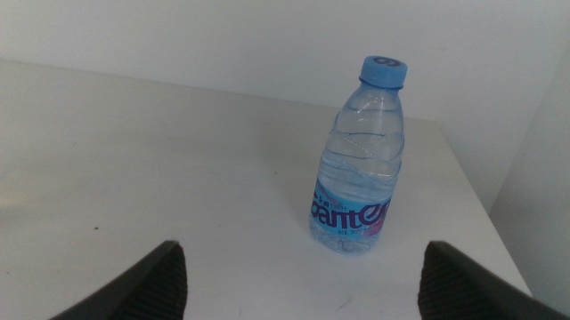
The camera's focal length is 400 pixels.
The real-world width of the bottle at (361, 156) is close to 5.8 centimetres.
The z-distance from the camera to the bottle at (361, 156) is 29.9 centimetres.
